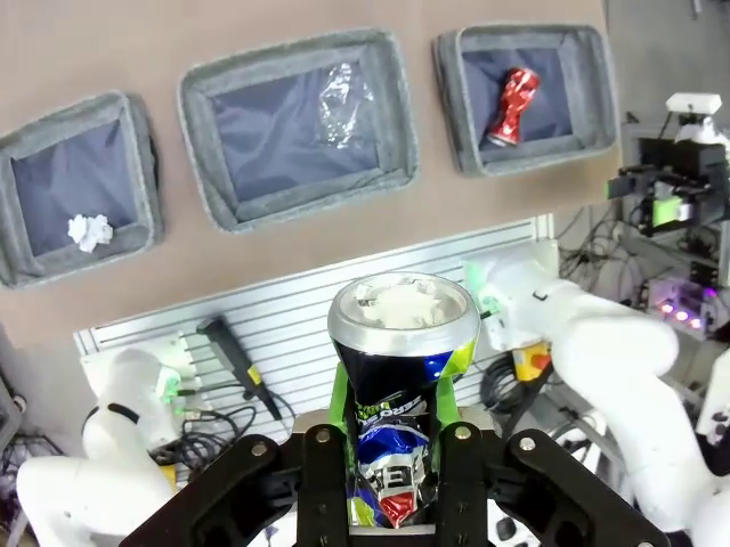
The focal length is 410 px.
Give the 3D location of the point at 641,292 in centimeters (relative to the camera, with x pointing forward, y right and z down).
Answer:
(199.7, 154.8, 6.5)

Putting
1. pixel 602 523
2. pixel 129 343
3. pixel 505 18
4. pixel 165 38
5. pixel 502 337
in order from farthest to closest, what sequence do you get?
pixel 502 337 → pixel 129 343 → pixel 505 18 → pixel 165 38 → pixel 602 523

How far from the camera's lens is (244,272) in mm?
601

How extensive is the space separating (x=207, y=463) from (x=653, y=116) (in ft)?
7.934

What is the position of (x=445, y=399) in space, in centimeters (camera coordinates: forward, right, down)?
(12.3, 2.4, 3.7)

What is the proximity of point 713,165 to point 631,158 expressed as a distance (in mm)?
1513

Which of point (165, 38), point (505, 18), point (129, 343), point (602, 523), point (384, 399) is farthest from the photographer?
point (129, 343)

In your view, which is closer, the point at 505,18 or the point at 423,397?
the point at 423,397

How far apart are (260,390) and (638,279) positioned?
2.084m

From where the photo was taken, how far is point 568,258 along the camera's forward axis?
5.827 ft

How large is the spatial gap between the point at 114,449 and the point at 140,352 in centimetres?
27.8

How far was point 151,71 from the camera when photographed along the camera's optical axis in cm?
47.7

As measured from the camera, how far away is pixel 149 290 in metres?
0.573

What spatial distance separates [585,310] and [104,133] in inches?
31.01

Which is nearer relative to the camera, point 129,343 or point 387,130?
point 387,130

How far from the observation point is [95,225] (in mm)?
501

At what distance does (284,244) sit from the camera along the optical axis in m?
0.602

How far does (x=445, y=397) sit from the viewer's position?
12.3cm

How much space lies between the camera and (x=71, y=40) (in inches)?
16.65

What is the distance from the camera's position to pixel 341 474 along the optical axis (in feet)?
0.311

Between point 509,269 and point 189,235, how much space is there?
61.0 cm

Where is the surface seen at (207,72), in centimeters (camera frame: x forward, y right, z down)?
(45.1, -20.4, -26.4)
